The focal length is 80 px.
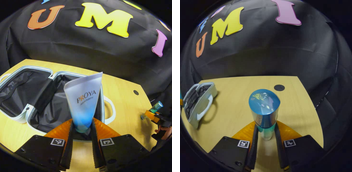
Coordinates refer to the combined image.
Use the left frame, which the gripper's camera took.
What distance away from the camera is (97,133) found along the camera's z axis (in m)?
0.08

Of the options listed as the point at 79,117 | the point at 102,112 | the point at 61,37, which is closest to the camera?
the point at 79,117

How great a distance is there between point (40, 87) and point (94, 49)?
38.9 cm

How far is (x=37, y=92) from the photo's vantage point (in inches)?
9.00

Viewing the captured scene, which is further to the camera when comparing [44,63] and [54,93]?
[44,63]

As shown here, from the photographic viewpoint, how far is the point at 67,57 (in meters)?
0.48

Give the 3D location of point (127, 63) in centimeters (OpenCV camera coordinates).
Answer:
(29.0, -18.5, 45.7)

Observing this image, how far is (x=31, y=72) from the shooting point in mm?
340

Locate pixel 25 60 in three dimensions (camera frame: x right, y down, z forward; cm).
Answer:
(-54.4, -26.4, 49.1)

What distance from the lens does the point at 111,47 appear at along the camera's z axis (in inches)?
15.78

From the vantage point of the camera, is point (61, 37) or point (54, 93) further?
point (61, 37)

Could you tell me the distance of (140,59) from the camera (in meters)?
0.42

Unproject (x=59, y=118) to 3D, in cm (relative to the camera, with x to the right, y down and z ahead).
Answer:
(-8.8, 12.3, 22.4)

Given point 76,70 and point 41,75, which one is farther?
point 76,70

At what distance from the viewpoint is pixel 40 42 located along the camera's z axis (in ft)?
1.29

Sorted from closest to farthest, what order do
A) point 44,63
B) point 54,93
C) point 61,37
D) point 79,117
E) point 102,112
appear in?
point 79,117 → point 102,112 → point 54,93 → point 61,37 → point 44,63

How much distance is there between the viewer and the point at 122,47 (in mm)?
383

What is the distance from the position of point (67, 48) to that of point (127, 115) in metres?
0.57

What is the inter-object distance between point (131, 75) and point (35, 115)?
0.66 meters

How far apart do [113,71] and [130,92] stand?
0.21 meters

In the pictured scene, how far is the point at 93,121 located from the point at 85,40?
472 mm

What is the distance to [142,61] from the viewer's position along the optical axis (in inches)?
16.49

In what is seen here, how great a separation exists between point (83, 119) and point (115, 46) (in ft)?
1.59
